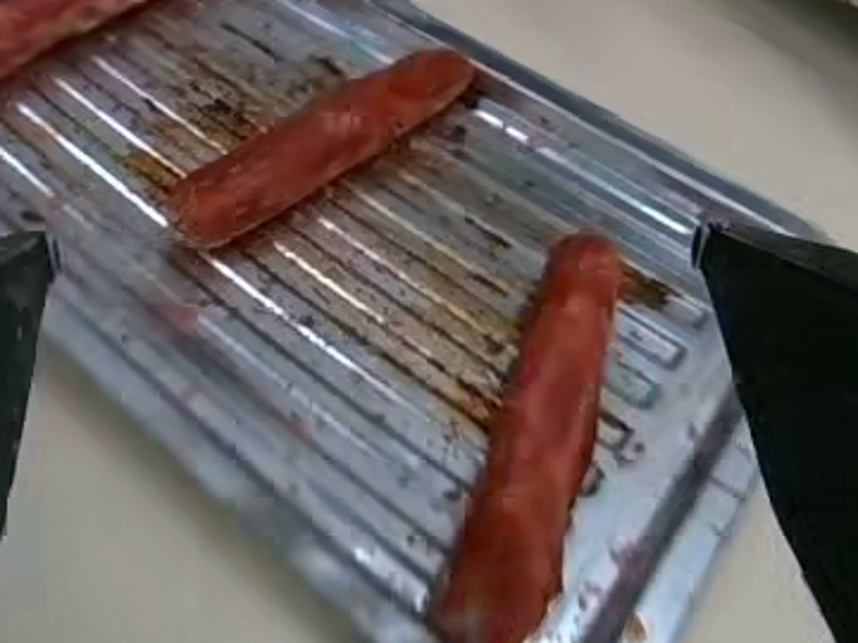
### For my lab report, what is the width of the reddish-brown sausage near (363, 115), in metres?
0.017 m

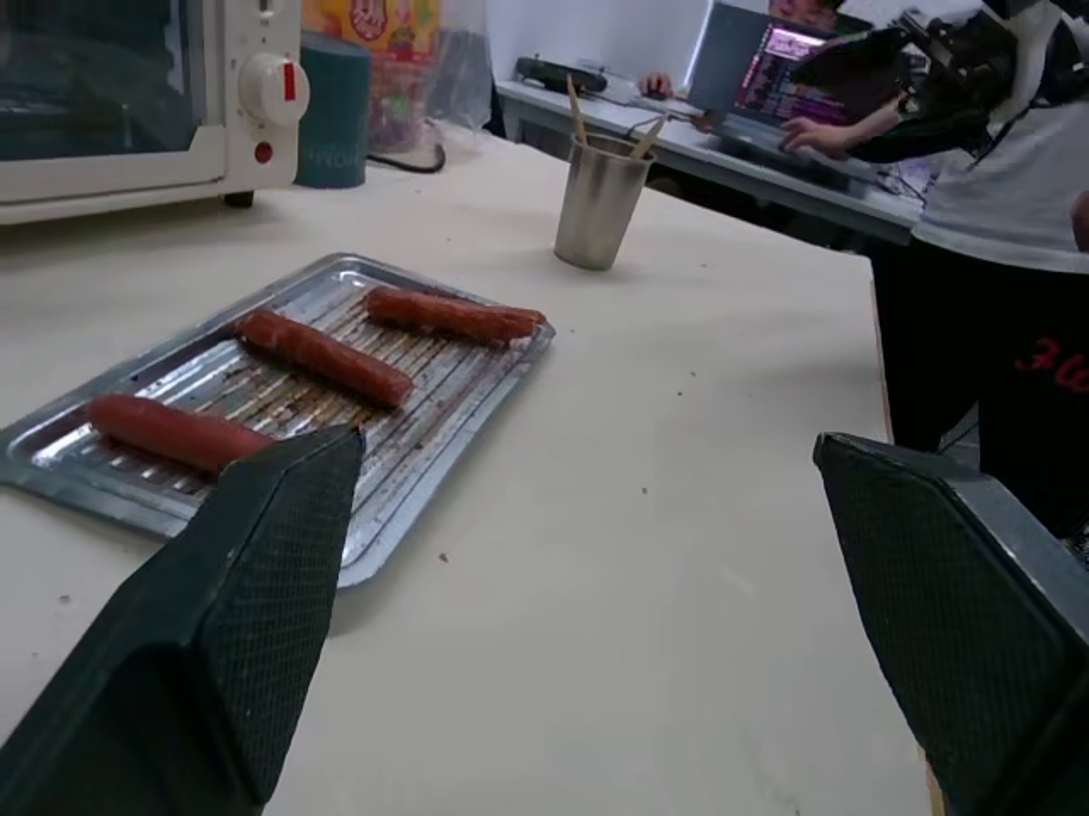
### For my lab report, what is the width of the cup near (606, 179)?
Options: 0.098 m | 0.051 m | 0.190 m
0.051 m

